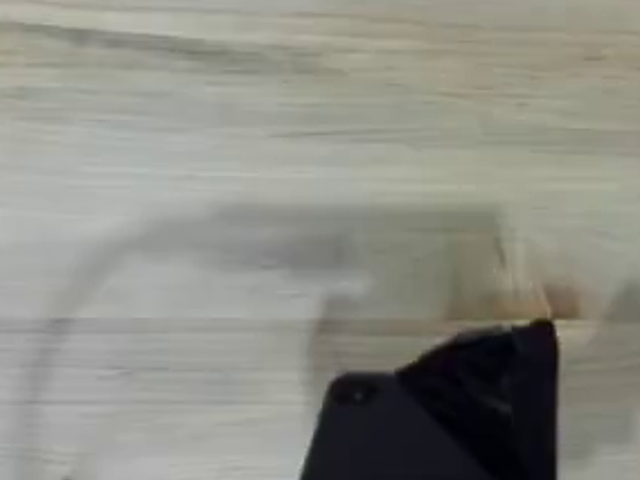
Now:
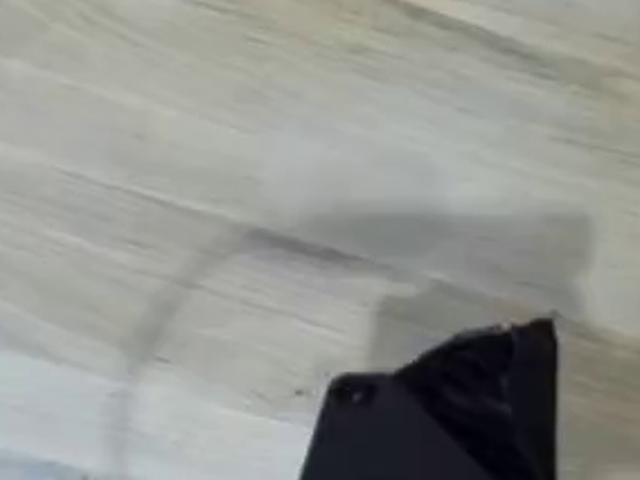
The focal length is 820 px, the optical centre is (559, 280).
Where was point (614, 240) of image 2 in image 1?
[370, 225]
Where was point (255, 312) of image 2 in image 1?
out of view
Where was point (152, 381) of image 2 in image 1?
out of view
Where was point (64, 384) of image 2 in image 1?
out of view
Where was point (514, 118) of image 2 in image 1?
[225, 124]
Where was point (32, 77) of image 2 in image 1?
out of view
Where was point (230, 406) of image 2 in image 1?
out of view
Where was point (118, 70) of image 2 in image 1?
out of view
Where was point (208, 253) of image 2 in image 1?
out of view
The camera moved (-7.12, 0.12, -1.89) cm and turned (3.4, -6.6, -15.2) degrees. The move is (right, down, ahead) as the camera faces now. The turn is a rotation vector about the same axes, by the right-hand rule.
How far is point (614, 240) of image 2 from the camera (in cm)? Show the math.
In image 1: (370, 225)
Lens distortion: small
Corrected for the turn = (370, 225) rotated by (-3.4, 6.6, 15.2) degrees = (481, 240)
Disparity in x = 481 - 614 = -133 px
Pixels from centre = 481 - 559 = -78 px
Depth = (focal length · move right - pixels from centre · move ahead) / disparity = (820 · (-7.12) - (-78) · (-1.89)) / (-133) = (-5838.4 - 147.42) / (-133) = -5985.82 / (-133) = 45.0 cm
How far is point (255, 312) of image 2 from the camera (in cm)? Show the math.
In image 1: out of view, so can't triangulate
Estimated depth ≈ 42.2 cm
